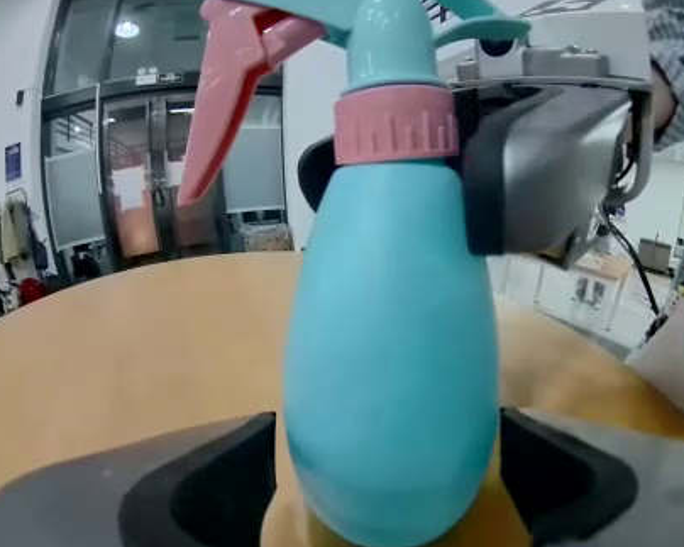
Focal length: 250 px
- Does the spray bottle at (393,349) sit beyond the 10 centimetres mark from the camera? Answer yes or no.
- no
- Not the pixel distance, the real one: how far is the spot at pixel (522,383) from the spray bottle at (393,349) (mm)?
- around 157 millimetres
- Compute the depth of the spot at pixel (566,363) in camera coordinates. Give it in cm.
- around 15.3 centimetres
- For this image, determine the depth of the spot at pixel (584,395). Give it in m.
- around 0.116 metres
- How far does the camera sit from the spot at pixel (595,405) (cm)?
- around 10.5 centimetres
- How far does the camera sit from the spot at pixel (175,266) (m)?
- around 0.519 metres
